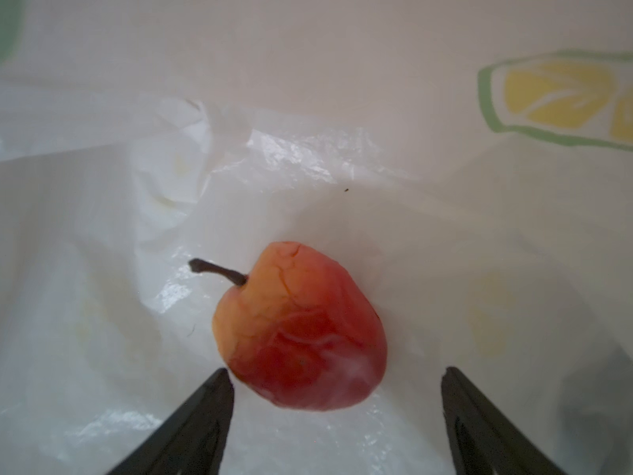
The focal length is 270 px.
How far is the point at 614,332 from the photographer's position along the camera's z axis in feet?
0.40

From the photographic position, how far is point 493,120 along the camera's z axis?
0.466ft

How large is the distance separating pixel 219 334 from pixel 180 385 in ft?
0.18

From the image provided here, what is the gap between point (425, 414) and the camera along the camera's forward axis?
12.3 cm

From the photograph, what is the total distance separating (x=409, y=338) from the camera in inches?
5.05

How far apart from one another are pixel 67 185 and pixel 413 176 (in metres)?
0.18

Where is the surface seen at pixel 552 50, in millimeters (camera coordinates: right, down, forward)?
(143, -106, 147)

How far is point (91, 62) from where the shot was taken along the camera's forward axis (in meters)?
0.16

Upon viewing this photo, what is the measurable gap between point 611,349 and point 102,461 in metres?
0.24

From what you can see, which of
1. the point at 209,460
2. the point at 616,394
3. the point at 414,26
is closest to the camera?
the point at 209,460

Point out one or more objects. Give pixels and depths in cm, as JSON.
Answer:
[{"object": "reddish apple-like fake fruit", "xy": [298, 329], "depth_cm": 8.9}]

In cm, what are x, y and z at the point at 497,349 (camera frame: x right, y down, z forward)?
(8.9, 5.2, 12.5)

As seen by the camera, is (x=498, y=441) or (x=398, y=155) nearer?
(x=498, y=441)

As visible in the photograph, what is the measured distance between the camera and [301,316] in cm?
8.9

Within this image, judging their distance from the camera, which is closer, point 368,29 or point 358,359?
point 358,359

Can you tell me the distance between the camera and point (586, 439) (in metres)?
0.12

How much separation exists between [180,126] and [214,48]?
48 millimetres

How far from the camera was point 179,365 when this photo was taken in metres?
0.13
